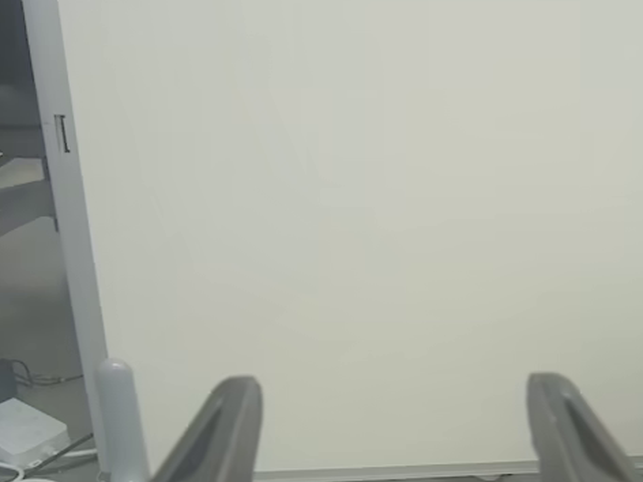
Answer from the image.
Give me the range from the camera to the spot at pixel column 378, row 440.
81.9cm.

What depth does the camera see the spot at pixel column 436, row 398 at?
79.9cm.

camera to the spot at pixel column 612, row 81 longer than camera to the spot at pixel column 431, row 406? Yes or no?
No.

Does the camera see the spot at pixel column 143, row 145 at a greater distance than the spot at pixel column 514, row 369? Yes or no?
No.

Now find how far the spot at pixel column 612, row 81 is from the spot at pixel column 378, row 440.
49.4cm.

Please report the distance between the lens and the spot at pixel column 548, row 234.
72.7cm.

I want to know how far the spot at pixel column 548, row 234 is from the spot at pixel column 514, row 369.
17.4cm.

